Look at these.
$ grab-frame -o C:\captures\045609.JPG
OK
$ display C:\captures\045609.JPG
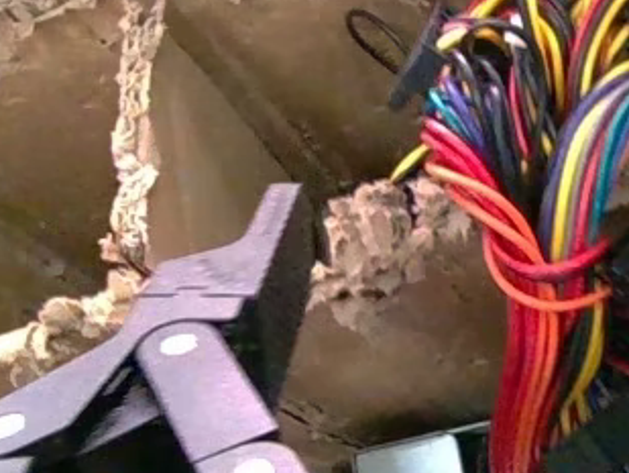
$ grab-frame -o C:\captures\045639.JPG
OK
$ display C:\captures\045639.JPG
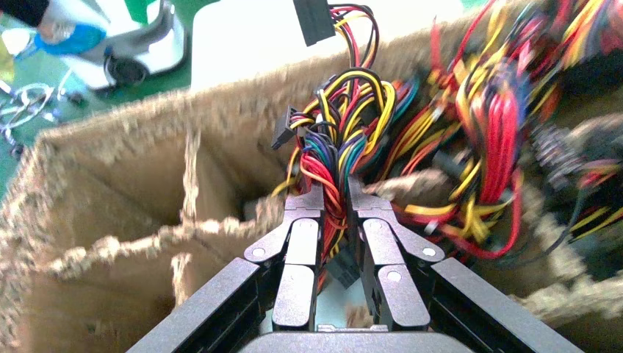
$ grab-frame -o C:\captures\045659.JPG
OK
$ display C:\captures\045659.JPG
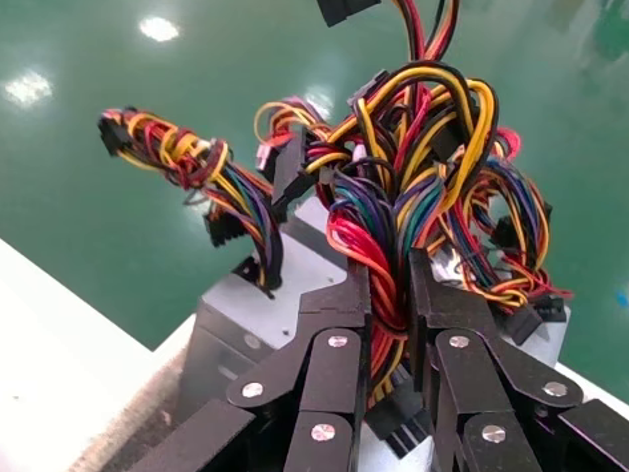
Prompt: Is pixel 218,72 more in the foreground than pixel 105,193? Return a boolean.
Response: false

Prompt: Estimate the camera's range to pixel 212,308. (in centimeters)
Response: The depth is 31.8 centimetres.

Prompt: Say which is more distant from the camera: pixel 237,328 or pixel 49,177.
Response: Pixel 49,177 sits farther back.

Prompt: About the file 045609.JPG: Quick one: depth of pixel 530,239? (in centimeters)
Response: About 15.4 centimetres from the camera.

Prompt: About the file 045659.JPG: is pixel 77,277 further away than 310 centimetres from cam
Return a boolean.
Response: false

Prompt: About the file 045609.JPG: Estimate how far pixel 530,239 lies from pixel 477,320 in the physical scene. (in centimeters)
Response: The distance is about 4.9 centimetres.

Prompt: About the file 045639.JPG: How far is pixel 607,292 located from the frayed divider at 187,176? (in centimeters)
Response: Estimated: 22.4 centimetres.

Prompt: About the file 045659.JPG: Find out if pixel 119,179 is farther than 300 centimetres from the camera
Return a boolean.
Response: false

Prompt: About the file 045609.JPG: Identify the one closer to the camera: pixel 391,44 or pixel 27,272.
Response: Pixel 391,44 is closest.

